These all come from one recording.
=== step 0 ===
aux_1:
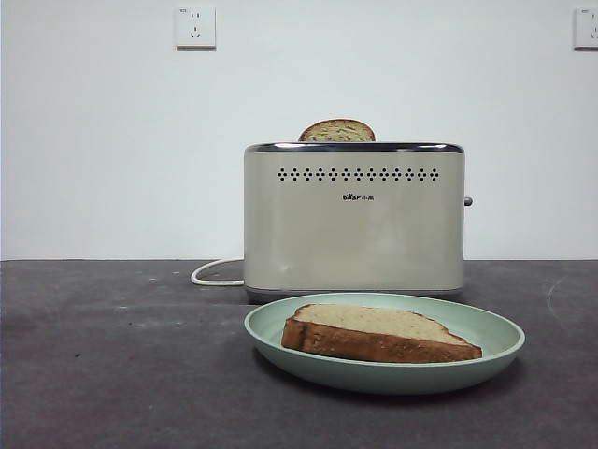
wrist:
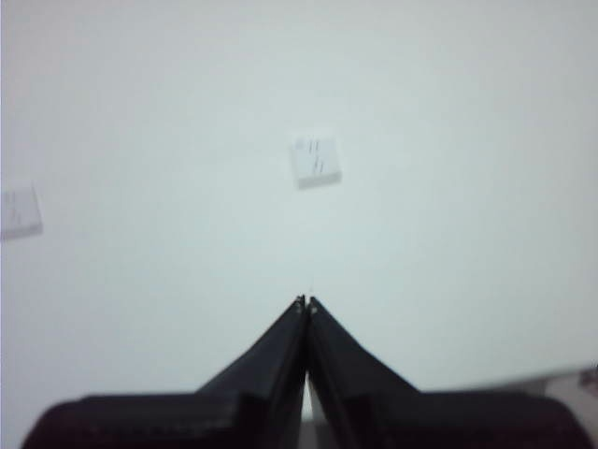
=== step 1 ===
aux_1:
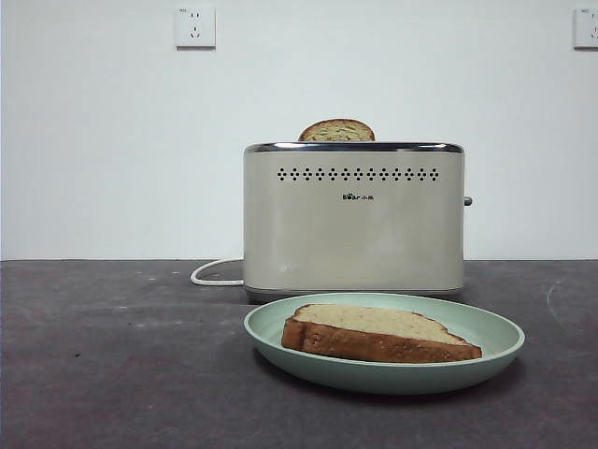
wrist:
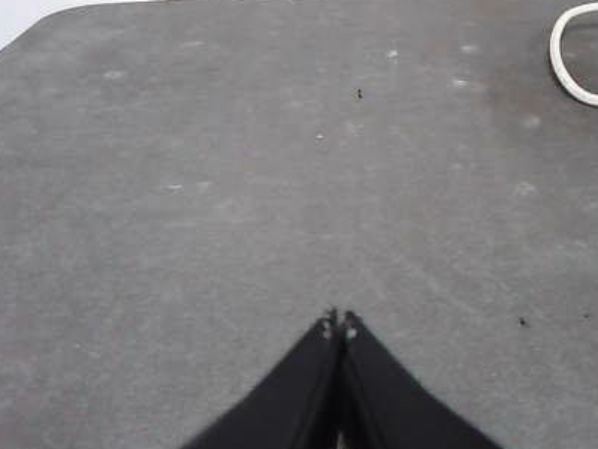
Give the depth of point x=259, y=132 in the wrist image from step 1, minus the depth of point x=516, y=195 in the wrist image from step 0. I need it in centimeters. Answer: -37.6
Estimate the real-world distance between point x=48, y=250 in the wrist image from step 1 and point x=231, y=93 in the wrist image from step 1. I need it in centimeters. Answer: 21.0
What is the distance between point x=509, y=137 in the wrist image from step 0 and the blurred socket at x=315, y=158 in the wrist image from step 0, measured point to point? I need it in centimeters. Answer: 38.9
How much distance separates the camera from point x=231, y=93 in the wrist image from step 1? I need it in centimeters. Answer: 53.3
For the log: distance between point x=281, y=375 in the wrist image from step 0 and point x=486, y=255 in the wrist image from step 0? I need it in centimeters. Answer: 84.5
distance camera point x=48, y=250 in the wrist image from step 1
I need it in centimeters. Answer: 37.9
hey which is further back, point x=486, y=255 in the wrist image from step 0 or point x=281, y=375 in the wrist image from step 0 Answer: point x=486, y=255 in the wrist image from step 0
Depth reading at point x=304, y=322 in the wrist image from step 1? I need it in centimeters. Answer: 31.2
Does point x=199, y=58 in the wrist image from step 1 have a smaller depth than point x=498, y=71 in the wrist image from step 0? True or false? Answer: true
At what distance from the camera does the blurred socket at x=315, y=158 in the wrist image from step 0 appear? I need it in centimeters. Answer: 82.3
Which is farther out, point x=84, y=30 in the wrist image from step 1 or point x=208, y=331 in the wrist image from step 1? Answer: point x=84, y=30 in the wrist image from step 1
